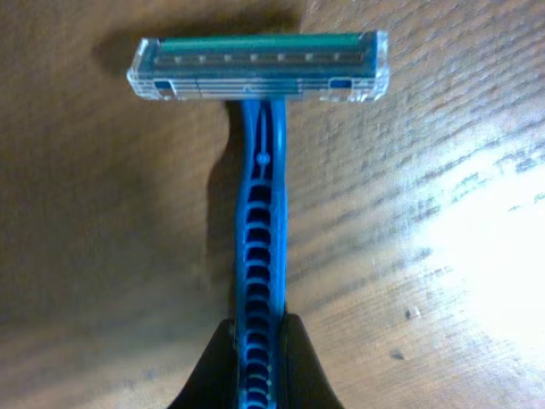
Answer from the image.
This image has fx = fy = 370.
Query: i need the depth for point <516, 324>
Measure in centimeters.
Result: 10.5 cm.
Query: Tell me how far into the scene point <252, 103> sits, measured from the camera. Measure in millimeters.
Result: Depth: 77 mm.
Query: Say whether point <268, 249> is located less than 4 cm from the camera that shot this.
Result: No.
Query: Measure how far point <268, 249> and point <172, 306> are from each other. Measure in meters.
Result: Approximately 0.032 m.
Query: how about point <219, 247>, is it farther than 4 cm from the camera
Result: Yes.
